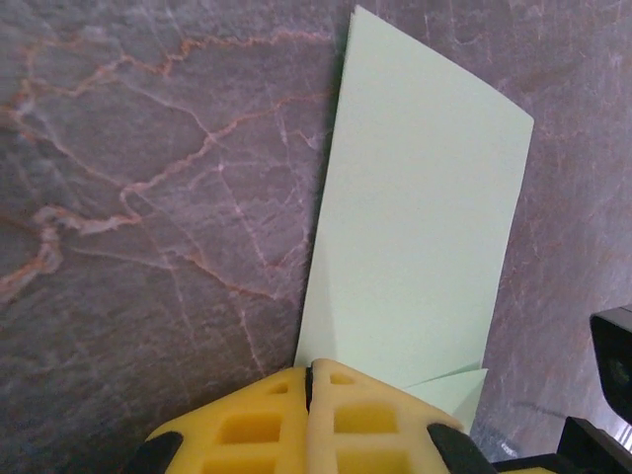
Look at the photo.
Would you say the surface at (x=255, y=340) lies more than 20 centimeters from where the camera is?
no
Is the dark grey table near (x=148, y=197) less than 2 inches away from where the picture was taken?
no
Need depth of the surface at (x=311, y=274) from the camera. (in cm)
Estimated at 9.2 centimeters.
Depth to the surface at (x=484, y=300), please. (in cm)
15.6 centimeters from the camera.
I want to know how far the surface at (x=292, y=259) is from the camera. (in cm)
Approximately 8.8 centimeters.
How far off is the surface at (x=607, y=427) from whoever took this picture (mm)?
About 366 millimeters.
